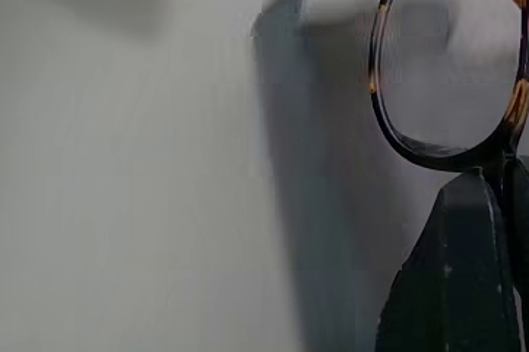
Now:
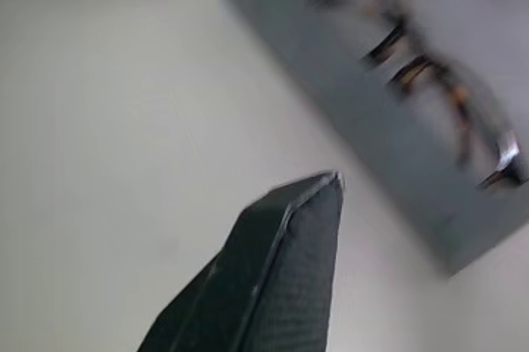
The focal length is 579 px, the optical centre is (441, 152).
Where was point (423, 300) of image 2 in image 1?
out of view
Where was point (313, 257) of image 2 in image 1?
on the gripper
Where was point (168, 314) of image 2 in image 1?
on the gripper
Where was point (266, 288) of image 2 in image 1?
on the gripper
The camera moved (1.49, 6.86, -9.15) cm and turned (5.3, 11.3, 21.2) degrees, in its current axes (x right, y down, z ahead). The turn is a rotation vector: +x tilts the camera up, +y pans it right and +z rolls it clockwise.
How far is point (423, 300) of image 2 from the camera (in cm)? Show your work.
Same point in image 1: out of view, so can't triangulate
Depth ≈ 18.5 cm
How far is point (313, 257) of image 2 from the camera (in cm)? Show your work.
Same point in image 1: it moves with the camera, so can't triangulate
Depth ≈ 8.2 cm
